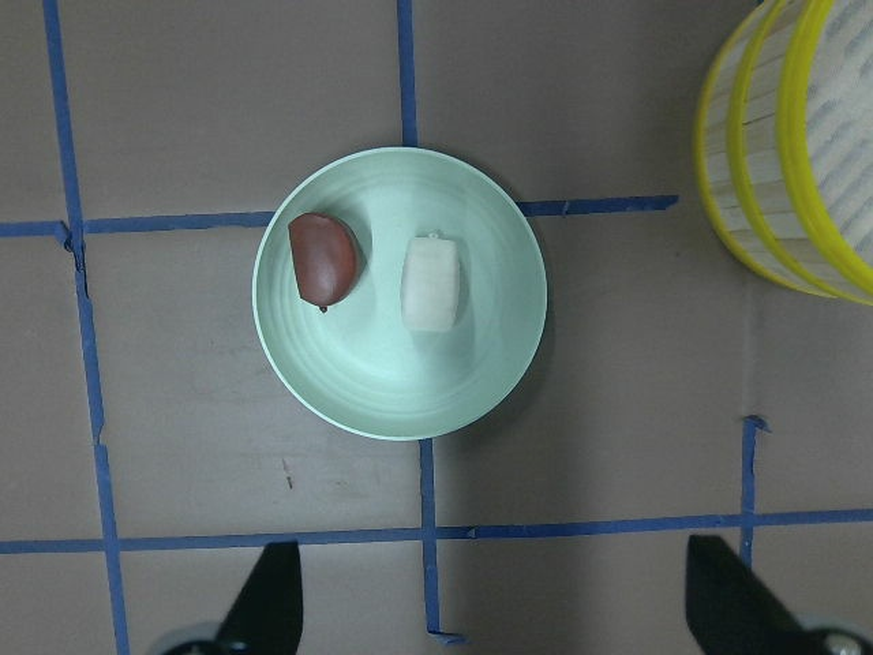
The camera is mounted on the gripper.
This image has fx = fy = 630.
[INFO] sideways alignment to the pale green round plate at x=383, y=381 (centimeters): 5.6 left
